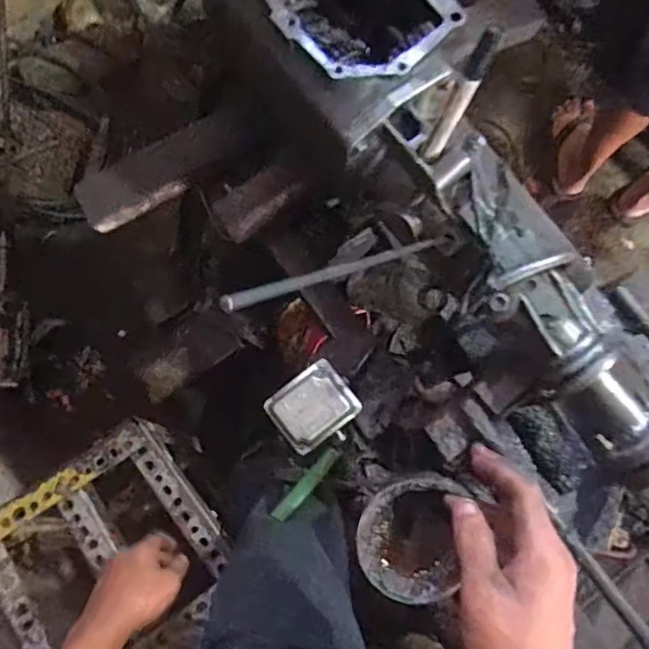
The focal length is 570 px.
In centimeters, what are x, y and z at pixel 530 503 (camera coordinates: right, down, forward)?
(13.0, 11.3, 35.8)

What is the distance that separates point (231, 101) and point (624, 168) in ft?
3.67

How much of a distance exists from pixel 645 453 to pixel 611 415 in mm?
49

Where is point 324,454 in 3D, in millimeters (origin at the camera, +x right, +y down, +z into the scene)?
(0, 144, 632)

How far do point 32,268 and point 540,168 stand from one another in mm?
1212

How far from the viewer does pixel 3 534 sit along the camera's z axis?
68.6cm

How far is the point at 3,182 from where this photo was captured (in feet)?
4.48

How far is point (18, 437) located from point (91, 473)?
65.1 cm

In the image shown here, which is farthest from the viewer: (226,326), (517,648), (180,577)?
(226,326)

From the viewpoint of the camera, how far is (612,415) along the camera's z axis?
1.759 feet

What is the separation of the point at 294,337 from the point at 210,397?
22.0 cm

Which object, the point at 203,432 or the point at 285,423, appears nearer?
the point at 285,423

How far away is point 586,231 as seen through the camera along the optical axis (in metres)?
1.36

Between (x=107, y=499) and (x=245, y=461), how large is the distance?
271mm

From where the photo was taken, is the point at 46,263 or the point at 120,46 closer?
the point at 46,263

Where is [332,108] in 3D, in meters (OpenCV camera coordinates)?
(0.008, -0.202, 0.530)

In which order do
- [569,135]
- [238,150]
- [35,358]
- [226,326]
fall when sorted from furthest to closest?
1. [569,135]
2. [35,358]
3. [226,326]
4. [238,150]

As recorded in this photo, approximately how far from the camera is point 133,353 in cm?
129.5

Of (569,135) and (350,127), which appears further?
(569,135)

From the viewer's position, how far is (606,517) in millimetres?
1034

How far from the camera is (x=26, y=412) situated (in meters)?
1.23

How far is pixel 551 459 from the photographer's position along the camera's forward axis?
0.68 meters

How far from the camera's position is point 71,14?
139.2 centimetres
